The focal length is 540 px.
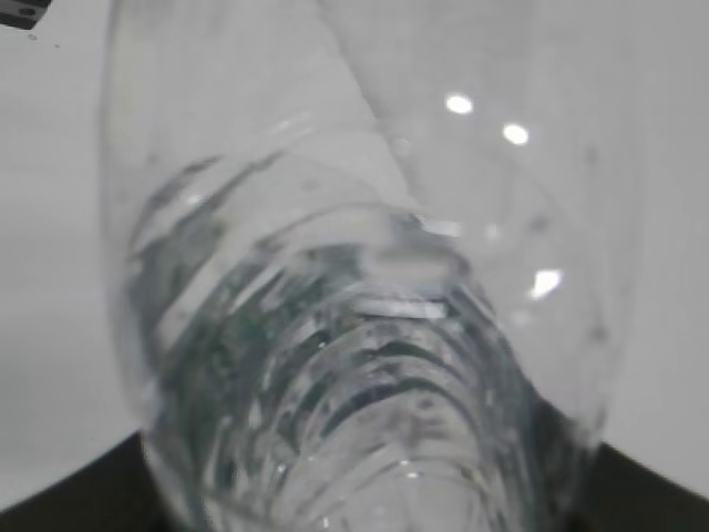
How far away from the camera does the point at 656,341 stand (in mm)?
408

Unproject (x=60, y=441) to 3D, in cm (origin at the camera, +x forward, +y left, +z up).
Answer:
(28.6, 15.4, -10.2)

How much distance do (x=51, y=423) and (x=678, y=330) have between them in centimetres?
41.4

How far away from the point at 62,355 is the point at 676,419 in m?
0.419

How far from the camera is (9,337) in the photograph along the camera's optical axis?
0.980 feet

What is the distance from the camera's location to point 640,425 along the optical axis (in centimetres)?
41.4

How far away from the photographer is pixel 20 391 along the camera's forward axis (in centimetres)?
28.7

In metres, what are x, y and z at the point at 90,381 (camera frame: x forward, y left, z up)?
(0.312, 0.152, -0.077)

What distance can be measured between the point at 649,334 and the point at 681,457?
0.306 feet

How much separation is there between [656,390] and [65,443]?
395 mm

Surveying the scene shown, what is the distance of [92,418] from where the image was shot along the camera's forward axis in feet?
0.990

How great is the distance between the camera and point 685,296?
15.77 inches

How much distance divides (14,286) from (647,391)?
0.433 metres

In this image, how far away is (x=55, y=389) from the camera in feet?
0.980

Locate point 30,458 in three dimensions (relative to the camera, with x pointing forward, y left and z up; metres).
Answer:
(0.273, 0.163, -0.106)

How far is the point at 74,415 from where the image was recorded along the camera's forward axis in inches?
11.70

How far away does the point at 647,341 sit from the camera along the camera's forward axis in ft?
1.344

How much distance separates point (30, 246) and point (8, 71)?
11.2 centimetres
